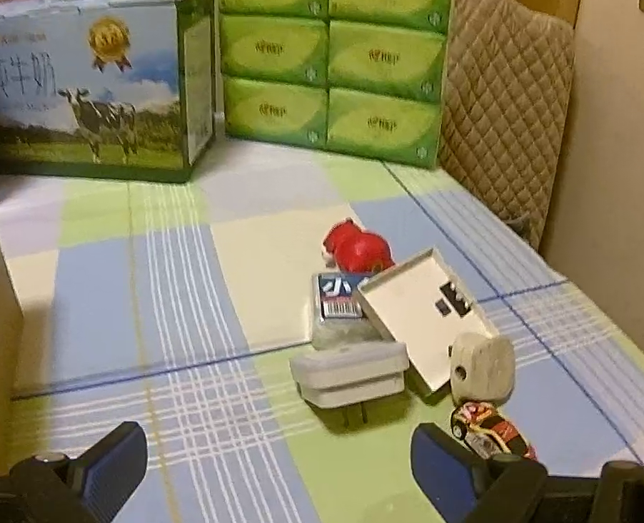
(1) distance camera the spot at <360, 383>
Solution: 30.1 cm
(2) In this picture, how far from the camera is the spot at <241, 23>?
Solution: 56.7 cm
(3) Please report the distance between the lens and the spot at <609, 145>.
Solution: 87.9 cm
